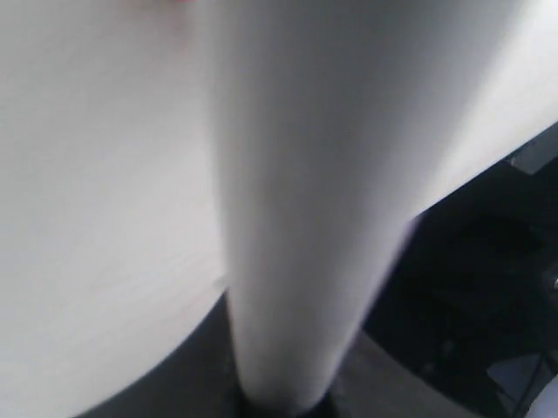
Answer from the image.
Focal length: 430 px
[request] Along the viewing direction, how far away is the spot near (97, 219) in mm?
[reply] Roughly 254 millimeters.
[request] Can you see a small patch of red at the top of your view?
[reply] Yes, a small one.
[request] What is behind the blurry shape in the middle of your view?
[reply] A whitish surface is behind it, with a dark area beyond that surface's edge.
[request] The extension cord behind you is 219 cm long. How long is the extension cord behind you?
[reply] 219 cm
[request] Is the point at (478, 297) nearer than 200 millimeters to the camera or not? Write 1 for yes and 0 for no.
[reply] 0
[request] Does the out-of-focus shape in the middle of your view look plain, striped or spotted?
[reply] Plain
